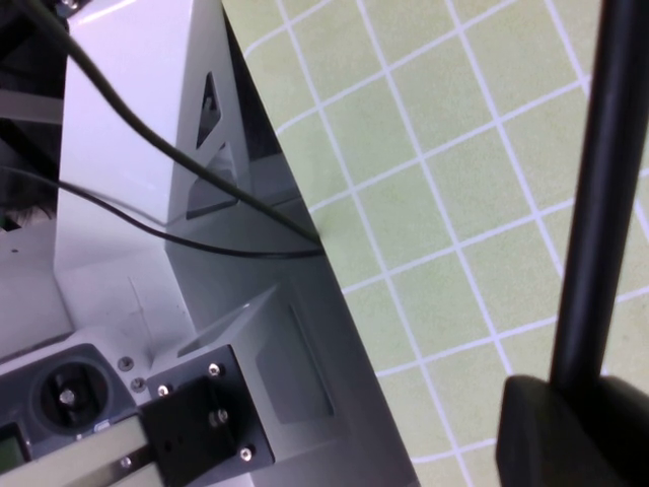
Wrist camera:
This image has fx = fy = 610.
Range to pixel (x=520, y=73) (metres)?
0.281
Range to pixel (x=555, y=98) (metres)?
0.277
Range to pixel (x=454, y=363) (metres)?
0.310
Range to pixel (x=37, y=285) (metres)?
0.551
